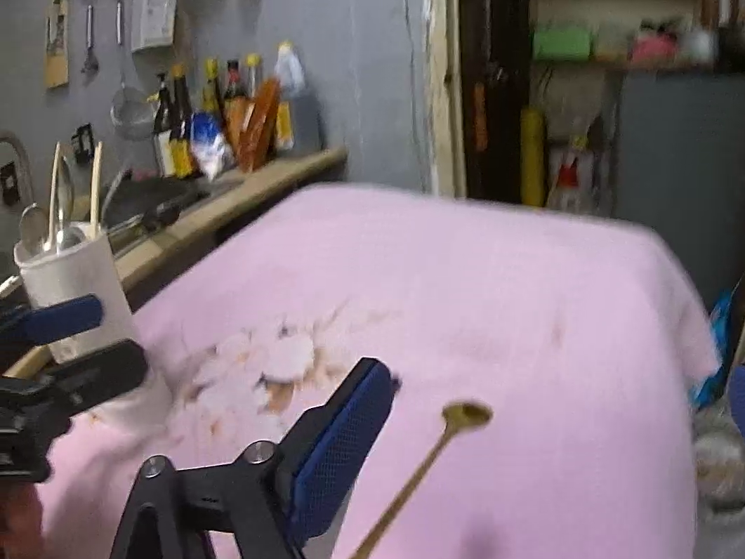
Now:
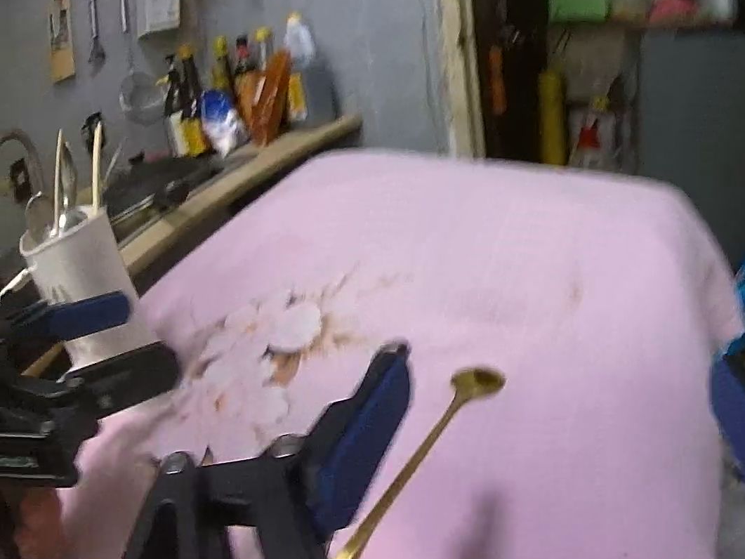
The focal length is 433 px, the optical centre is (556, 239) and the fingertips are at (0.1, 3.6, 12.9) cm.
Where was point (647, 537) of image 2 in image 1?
out of view
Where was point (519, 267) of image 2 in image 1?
[503, 306]
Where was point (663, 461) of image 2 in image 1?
[643, 492]
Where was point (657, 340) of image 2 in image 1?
[636, 380]
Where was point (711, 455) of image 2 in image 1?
[688, 489]
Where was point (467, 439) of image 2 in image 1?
[458, 468]
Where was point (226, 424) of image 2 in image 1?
[222, 449]
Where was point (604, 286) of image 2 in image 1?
[586, 326]
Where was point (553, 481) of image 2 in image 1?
[541, 508]
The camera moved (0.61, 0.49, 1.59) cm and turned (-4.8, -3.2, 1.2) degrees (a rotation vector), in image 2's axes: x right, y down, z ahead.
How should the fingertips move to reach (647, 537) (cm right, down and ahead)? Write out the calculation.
Same point in image 1: out of view, so can't triangulate
Estimated depth ≈ 13.4 cm
Right of the camera ≈ 3.5 cm
Down from the camera ≈ 11.4 cm
From the fingertips = (right, down, depth) - fingertips = (3.5, 11.4, 13.4) - (0.1, 3.6, 12.9) = (3.4, 7.8, 0.5) cm
Would the fingertips close on that exact spot? no
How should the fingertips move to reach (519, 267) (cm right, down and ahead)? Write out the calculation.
Same point in image 1: (503, 306)
Lens distortion: too large to triangulate
Estimated depth ≈ 30.7 cm
Right of the camera = (x - centre x) × depth / focal length = (519 - 556) × 30.7 / 433 = -2.6 cm
Down from the camera = (y - centre y) × depth / focal length = (267 - 239) × 30.7 / 433 = 2.0 cm
From the fingertips = (right, down, depth) - fingertips = (-2.6, 2.0, 30.7) - (0.1, 3.6, 12.9) = (-2.7, -1.6, 17.8) cm
Would the fingertips close on that exact spot? no
